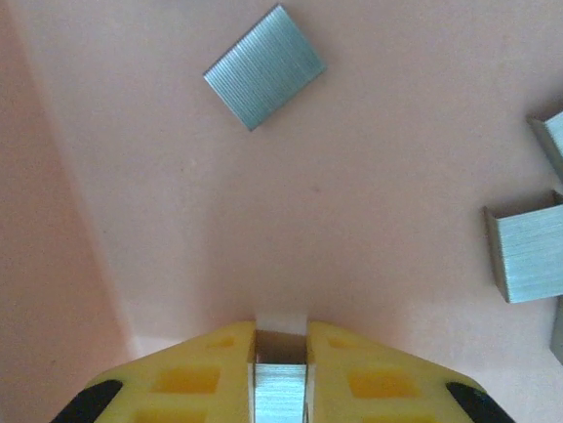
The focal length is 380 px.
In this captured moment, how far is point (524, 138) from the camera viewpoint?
2.70 inches

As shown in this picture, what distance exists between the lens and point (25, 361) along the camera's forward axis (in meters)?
0.07

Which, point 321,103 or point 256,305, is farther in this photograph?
point 256,305

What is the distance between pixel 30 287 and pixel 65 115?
0.111 ft

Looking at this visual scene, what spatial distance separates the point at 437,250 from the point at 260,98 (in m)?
0.05

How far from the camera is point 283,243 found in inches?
3.25

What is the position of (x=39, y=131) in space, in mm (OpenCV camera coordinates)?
(-47, -15, 73)

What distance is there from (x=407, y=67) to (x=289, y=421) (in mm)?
84

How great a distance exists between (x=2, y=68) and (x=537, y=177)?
0.10 m

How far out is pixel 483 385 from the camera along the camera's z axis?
94 mm

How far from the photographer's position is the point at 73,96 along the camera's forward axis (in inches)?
2.86

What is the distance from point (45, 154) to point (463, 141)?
0.08m

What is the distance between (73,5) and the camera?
0.216 ft

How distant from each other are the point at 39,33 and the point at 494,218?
0.09 metres

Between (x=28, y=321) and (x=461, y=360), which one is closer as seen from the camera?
(x=28, y=321)

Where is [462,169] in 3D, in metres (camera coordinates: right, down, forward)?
(0.034, -0.008, 0.072)

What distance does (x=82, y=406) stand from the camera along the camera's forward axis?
57 mm

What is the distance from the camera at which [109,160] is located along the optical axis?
7.8 cm

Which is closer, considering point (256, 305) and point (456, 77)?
point (456, 77)

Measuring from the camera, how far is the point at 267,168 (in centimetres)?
7.6

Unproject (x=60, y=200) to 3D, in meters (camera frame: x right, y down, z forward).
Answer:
(-0.045, -0.002, 0.078)
